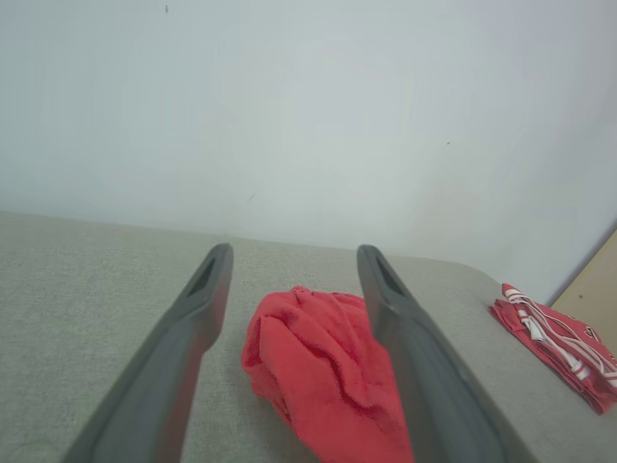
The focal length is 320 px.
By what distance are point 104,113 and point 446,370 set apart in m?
0.53

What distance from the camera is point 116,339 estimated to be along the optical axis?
212 millimetres

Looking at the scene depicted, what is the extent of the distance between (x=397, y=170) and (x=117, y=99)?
1.750 feet

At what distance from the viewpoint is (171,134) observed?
1.584 feet

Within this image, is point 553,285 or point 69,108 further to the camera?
point 553,285

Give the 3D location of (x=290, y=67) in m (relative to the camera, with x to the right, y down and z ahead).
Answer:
(-0.028, -0.264, 0.507)

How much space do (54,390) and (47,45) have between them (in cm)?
43.9

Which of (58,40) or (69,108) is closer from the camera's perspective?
(58,40)

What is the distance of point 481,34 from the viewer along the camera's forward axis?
60.6 cm

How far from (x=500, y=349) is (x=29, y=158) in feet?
2.29

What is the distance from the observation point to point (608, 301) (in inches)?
42.44

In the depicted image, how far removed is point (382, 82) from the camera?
0.58 metres

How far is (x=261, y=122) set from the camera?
20.85 inches

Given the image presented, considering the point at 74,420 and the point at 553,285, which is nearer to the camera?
the point at 74,420

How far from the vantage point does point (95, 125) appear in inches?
17.15

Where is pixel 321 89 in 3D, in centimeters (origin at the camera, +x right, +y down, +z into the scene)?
(2.2, -24.2, 54.3)

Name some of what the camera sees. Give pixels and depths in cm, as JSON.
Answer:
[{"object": "jersey", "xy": [565, 348], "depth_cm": 40.7}, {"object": "garment", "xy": [321, 366], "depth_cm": 18.1}]

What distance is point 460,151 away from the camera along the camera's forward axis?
2.369 feet
